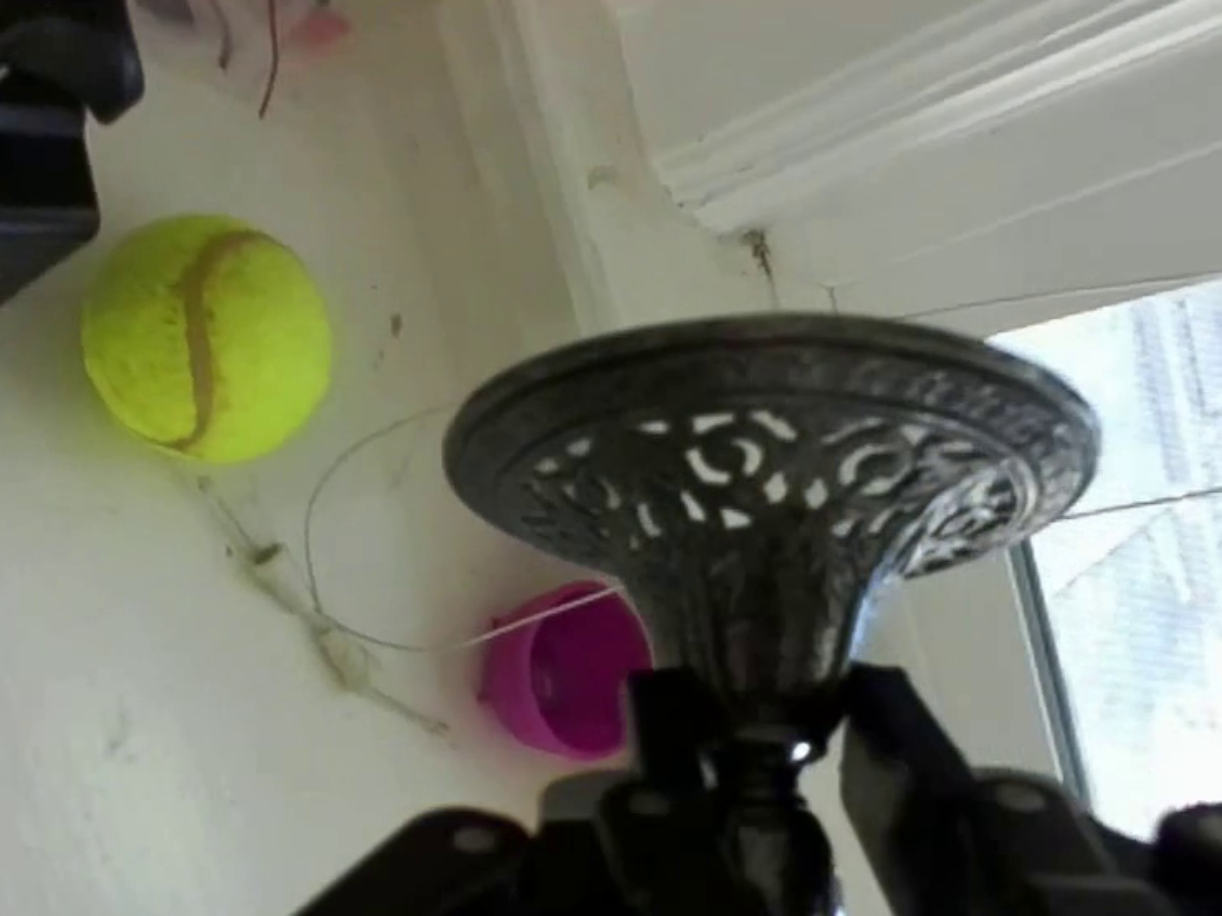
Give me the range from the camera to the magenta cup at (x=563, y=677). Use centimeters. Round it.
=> Estimated at 42 centimeters.
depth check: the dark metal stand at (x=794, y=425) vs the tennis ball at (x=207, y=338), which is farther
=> The tennis ball sits farther back.
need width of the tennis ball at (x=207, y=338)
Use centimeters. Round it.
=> Maybe 6 centimeters.
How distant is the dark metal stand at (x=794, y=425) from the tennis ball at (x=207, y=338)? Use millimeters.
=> The distance is about 198 millimeters.
